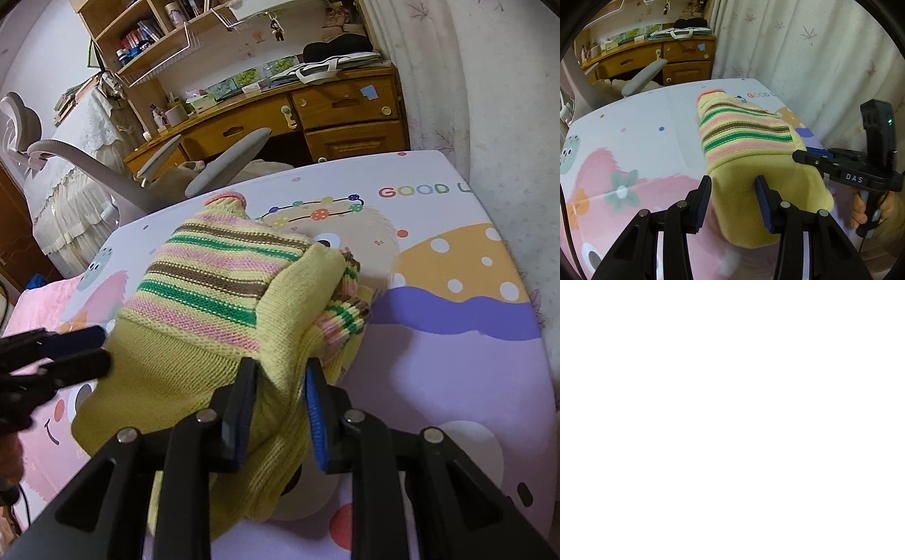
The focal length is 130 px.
How big is the depth gap between the pastel cartoon-printed mat at (635, 133) and the spot at (755, 166)? (in cm)

7.4

In this picture, how far from the camera is the spot at (707, 220)? (in cm)

15.5

Estimate depth: the spot at (626, 210). (in cm)

12.8

How far off is the spot at (679, 191) from whoever took this picture? (in cm)

17.0

how far between the pastel cartoon-printed mat at (635, 133) and the spot at (710, 101)
(in cm)

16.2

From where this photo was taken, how far away is the spot at (716, 58)? (in cm)

78.0

What's the range from the camera to the spot at (710, 101)? (in cm)

18.2

